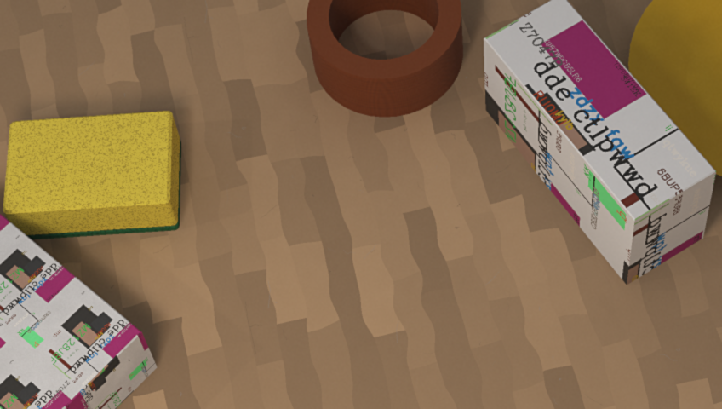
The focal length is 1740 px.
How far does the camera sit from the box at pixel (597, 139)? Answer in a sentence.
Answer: The z-distance from the camera to the box at pixel (597, 139) is 108.6 cm.
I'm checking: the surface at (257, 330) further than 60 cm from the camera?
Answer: yes
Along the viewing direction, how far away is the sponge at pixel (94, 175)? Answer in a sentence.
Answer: Along the camera's viewing axis, the sponge at pixel (94, 175) is 115.7 cm out.
